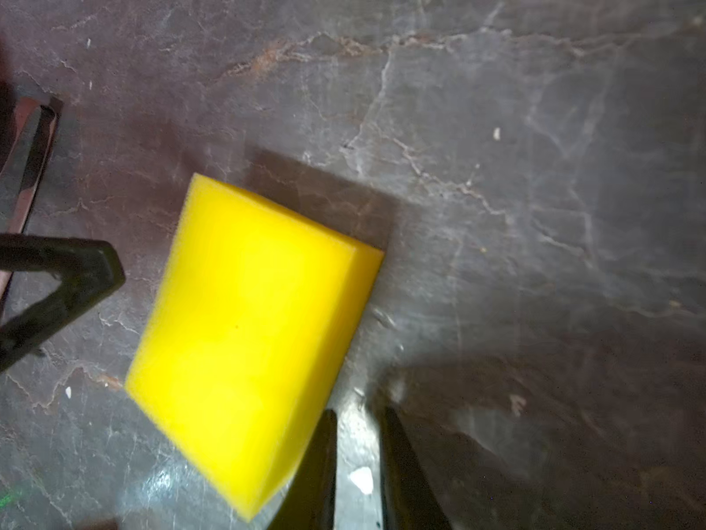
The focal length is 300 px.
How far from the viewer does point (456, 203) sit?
0.101m

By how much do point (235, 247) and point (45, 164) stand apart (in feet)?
0.710

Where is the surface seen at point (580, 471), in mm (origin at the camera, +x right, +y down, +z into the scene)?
(64, 54, 85)

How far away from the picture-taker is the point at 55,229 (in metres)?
0.197

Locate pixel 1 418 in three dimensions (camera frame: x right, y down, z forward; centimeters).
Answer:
(-25.0, 10.1, 21.2)

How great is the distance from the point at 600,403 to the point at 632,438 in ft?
0.033

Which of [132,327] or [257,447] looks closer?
[257,447]

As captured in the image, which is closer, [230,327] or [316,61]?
[230,327]

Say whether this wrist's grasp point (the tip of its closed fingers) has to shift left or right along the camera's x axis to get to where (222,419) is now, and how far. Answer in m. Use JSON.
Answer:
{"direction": "left", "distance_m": 0.041}

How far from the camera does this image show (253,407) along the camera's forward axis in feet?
0.304

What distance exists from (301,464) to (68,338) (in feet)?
0.654

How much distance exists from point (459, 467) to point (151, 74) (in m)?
0.232

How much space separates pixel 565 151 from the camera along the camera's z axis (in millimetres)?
89

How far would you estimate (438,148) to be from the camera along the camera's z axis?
0.341ft

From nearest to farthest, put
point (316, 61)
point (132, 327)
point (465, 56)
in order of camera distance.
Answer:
point (465, 56) → point (316, 61) → point (132, 327)

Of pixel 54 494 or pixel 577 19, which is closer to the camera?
pixel 577 19

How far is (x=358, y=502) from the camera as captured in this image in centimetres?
11.0

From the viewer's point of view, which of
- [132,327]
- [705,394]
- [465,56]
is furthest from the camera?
[132,327]

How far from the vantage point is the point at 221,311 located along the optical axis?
99 millimetres

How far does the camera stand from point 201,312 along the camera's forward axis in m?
0.103

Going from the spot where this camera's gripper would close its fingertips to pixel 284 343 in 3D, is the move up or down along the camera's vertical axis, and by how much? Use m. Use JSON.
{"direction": "up", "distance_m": 0.026}

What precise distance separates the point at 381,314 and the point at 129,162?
169mm

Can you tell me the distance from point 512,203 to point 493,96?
34 millimetres

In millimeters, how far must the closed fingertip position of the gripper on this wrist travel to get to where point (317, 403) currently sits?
13

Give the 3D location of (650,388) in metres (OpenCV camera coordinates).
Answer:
(0.079, 0.031, 0.080)

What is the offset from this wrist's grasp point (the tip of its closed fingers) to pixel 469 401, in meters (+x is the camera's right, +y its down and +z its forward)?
(0.039, -0.007, 0.001)

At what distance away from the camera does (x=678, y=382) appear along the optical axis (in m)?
0.078
